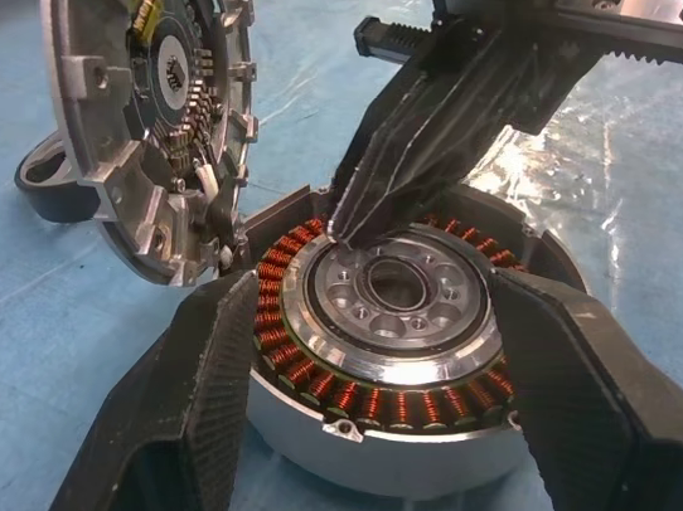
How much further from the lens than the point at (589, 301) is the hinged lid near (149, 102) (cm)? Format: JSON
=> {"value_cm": 2.8}
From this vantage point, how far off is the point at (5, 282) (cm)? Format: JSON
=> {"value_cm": 16.5}
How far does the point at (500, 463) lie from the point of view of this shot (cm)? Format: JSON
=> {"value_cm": 11.1}
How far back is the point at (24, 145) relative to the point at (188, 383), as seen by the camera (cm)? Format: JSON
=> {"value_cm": 16.8}
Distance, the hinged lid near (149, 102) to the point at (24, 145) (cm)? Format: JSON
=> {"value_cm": 17.2}
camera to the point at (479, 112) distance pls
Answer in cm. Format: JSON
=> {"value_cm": 12.1}
